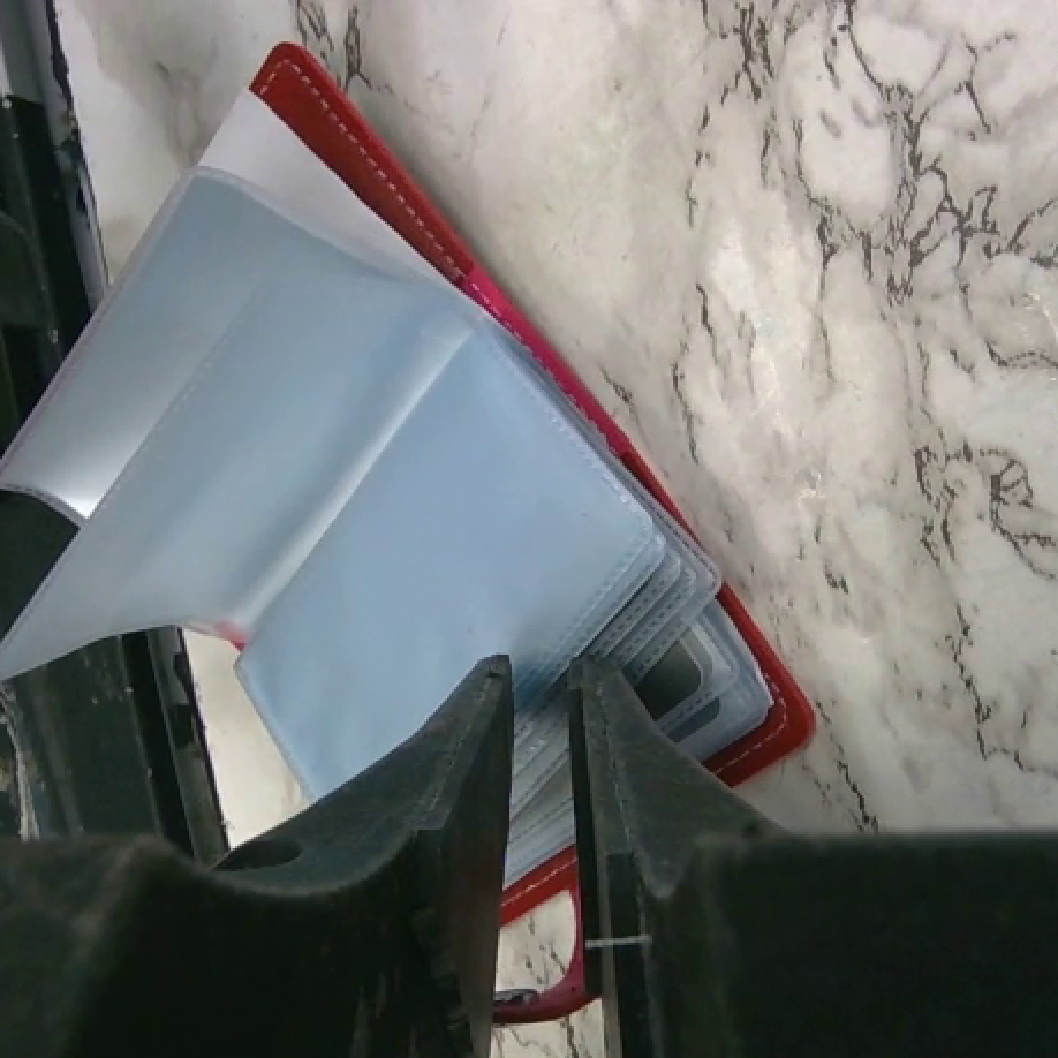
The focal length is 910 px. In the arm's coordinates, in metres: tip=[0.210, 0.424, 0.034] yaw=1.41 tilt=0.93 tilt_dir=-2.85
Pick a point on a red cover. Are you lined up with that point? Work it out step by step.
Red cover: at (303, 93)
Spot straight below the gripper: (550, 677)
Error right in the image ≈ -0.053 m
Error up in the image ≈ 0.107 m
Image right, in the arm's axes = (cos(yaw), sin(yaw)) = (cos(1.41), sin(1.41)) = (0.160, 0.987)
Image up, in the arm's axes = (-sin(yaw), cos(yaw)) = (-0.987, 0.160)
Move = error right · image right + error up · image up = -0.053 · (0.160, 0.987) + 0.107 · (-0.987, 0.160) = (-0.114, -0.035) m
Goal = tip + move = (0.210, 0.424) + (-0.114, -0.035) = (0.096, 0.389) m
Length of the move = √((-0.114)² + (-0.035)²) = 0.119 m
Lined up (within 0.02 m)? 0.119 ≥ 0.02, so no
